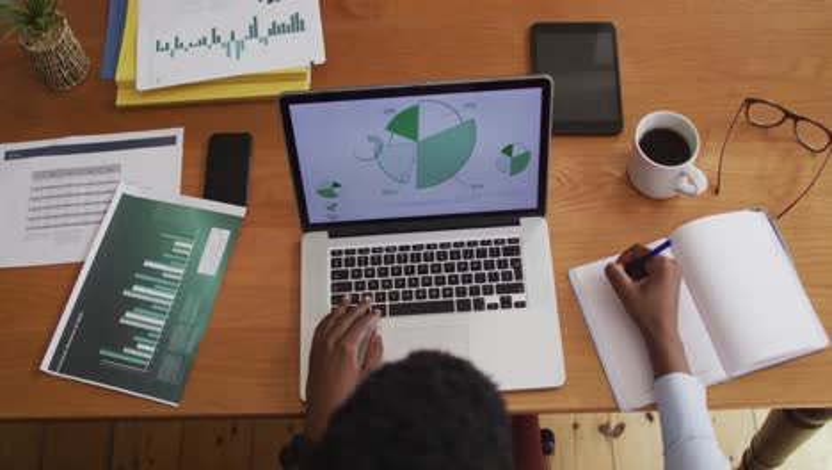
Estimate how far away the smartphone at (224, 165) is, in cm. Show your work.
Edge pixels: (231, 132), (226, 203)
Actual size across the view ≈ 10.0 cm
Apparent size = √((231 − 226)² + (203 − 132)²) = 71 px
Focal length ≈ 720 px
Distance from the camera = focal length × actual size ÷ apparent size = 720 × 10.0 ÷ 71 = 101.4 cm
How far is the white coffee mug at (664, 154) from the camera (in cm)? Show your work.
Edge pixels: (667, 110), (667, 199)
Actual size across the view ≈ 11.6 cm
Apparent size = 199 − 110 = 89 px
Distance from the camera = focal length × actual size ÷ apparent size = 720 × 11.6 ÷ 89 = 93.8 cm
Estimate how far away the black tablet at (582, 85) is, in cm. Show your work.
Edge pixels: (577, 21), (577, 135)
Actual size across the view ≈ 16.6 cm
Apparent size = 135 − 21 = 114 px
Distance from the camera = focal length × actual size ÷ apparent size = 720 × 16.6 ÷ 114 = 104.8 cm
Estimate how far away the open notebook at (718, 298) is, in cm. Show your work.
Edge pixels: (594, 347), (797, 270)
Actual size across the view ≈ 26.7 cm
Apparent size = √((797 − 594)² + (347 − 270)²) = 217 px
Distance from the camera = focal length × actual size ÷ apparent size = 720 × 26.7 ÷ 217 = 88.6 cm
